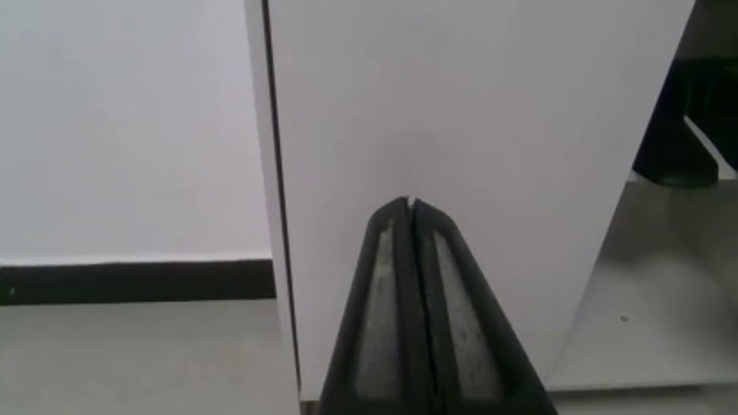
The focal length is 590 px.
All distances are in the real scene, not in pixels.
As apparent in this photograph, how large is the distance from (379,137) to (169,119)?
36.8 cm

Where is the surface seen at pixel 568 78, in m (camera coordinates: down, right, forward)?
(-0.078, 0.121, 0.363)

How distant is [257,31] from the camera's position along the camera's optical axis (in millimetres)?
321

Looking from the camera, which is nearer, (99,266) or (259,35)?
(259,35)

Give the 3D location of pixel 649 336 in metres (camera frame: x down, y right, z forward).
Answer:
(0.141, 0.304, 0.635)

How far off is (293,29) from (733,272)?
0.591m

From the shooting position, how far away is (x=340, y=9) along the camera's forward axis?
0.322 m

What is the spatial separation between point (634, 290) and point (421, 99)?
1.493ft

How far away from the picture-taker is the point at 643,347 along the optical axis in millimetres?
625

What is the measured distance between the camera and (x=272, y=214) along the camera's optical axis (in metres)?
0.396

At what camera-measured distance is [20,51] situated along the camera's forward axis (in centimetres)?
60.1

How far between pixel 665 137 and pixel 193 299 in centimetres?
60.7

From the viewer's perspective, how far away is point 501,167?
0.399m

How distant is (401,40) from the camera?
33.6cm

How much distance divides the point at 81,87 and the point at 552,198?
49.4 cm

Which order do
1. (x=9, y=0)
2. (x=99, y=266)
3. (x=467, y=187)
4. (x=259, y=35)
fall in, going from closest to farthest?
(x=259, y=35) < (x=467, y=187) < (x=9, y=0) < (x=99, y=266)

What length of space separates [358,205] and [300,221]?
41 mm

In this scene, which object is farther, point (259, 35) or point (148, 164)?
point (148, 164)

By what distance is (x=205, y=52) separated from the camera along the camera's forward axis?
615 millimetres

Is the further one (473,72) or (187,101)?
(187,101)

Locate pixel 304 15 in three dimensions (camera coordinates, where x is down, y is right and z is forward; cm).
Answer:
(-10.2, -3.5, 32.1)

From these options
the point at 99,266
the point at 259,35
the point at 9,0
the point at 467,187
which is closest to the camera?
the point at 259,35

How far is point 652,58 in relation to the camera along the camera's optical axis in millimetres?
361
